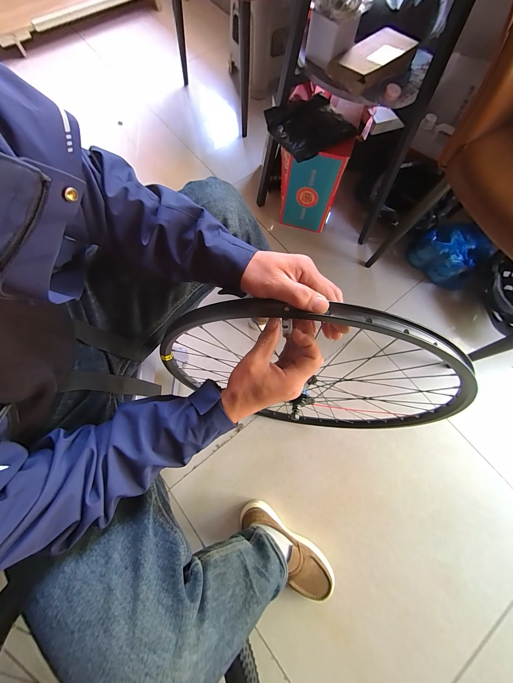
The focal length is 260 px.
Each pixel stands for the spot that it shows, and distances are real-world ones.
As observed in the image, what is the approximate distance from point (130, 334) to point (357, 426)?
23.03 inches

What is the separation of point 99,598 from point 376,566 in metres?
0.703

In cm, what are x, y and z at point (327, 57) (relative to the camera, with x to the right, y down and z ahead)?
(16.9, -68.1, 61.2)

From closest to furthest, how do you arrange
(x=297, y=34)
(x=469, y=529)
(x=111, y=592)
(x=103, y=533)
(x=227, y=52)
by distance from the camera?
(x=111, y=592) < (x=103, y=533) < (x=469, y=529) < (x=297, y=34) < (x=227, y=52)

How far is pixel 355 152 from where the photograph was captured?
0.965m

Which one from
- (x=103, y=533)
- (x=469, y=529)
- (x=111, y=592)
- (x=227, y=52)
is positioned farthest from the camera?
(x=227, y=52)

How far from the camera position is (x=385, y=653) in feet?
1.989

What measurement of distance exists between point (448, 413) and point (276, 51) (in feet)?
4.906

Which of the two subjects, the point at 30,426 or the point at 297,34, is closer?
the point at 30,426

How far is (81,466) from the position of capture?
294 mm

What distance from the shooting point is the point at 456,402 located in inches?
17.61

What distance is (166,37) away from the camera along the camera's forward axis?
1355 millimetres

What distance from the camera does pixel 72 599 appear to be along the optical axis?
0.263 metres

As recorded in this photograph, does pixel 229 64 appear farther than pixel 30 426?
Yes

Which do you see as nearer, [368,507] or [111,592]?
[111,592]

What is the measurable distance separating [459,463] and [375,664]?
52.2cm

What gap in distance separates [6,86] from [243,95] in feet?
4.539

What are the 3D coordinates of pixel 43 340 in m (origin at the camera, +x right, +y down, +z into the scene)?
(-0.233, -0.001, 0.280)

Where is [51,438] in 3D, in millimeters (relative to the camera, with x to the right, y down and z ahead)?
(-248, 117, 309)

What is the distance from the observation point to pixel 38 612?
262 millimetres

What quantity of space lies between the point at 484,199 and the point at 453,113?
0.593 metres

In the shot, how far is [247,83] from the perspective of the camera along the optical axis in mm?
1176

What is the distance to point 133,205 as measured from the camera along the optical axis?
12.50 inches
